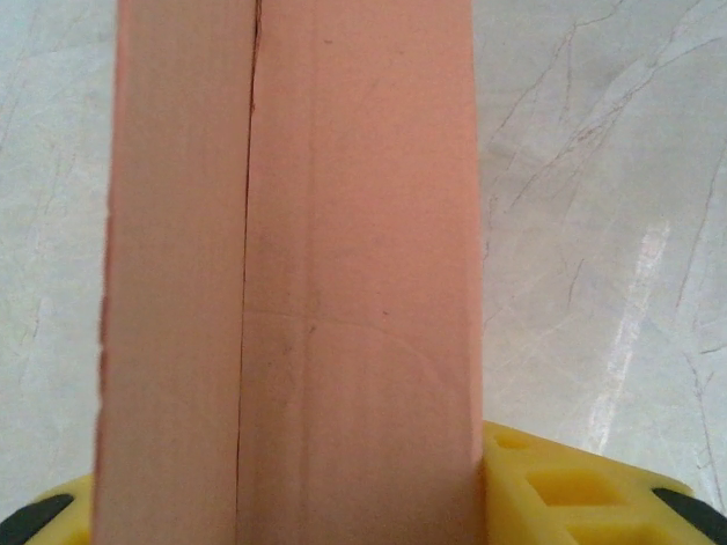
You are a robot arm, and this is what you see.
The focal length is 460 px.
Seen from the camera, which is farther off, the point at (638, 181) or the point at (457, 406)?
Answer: point at (638, 181)
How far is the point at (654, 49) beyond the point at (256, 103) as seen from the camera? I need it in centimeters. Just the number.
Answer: 11.4
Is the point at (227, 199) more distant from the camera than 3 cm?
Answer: yes
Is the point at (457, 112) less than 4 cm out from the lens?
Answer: no
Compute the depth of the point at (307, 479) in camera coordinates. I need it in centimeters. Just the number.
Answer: 6.7
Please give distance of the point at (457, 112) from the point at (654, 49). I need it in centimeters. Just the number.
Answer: 16.6
